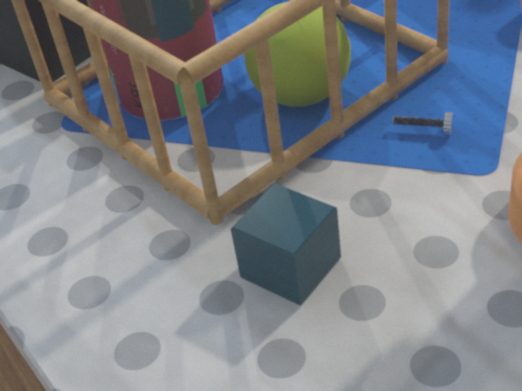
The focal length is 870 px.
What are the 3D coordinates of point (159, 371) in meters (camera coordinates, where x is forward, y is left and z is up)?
(0.435, 0.051, -0.088)

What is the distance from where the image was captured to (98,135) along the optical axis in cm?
56.7

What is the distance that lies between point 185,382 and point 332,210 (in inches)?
4.48

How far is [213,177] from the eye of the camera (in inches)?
19.05

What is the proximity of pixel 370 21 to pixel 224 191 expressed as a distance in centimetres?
18.6

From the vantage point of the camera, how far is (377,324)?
1.444ft

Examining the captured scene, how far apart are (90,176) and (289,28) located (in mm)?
156

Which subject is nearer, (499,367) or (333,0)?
(499,367)

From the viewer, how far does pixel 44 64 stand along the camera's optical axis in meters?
0.59

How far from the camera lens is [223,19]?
671 millimetres

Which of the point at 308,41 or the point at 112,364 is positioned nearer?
the point at 112,364

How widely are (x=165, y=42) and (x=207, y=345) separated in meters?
0.20

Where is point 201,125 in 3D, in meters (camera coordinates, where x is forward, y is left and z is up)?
(0.458, 0.032, 0.037)

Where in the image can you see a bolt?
(426,122)

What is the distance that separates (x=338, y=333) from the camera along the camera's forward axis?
0.44m

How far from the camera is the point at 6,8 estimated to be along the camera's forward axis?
604mm

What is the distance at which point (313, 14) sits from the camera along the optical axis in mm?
544

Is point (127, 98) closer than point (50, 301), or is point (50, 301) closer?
point (50, 301)
